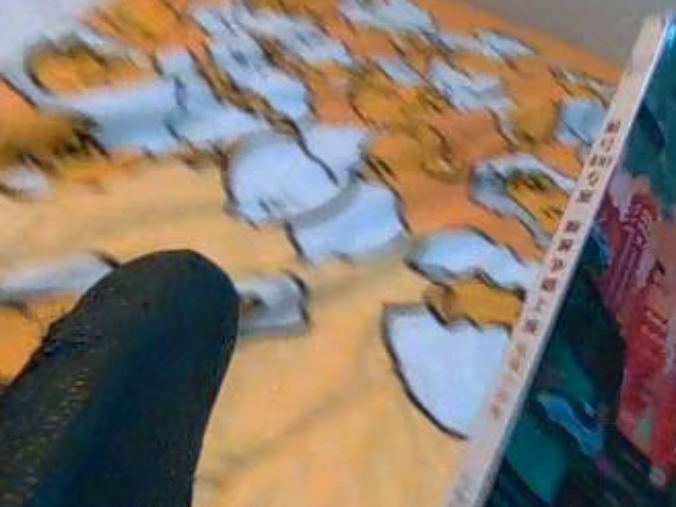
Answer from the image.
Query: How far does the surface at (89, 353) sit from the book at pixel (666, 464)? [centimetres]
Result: ~18.9 centimetres
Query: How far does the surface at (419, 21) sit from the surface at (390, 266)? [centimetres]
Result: ~75.1 centimetres
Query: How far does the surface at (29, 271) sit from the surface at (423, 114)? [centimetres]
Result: ~52.0 centimetres
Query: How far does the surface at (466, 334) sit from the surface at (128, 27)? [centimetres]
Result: ~52.2 centimetres
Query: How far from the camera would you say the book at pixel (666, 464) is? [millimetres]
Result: ~222 millimetres
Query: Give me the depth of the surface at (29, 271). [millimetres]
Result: ~501 millimetres
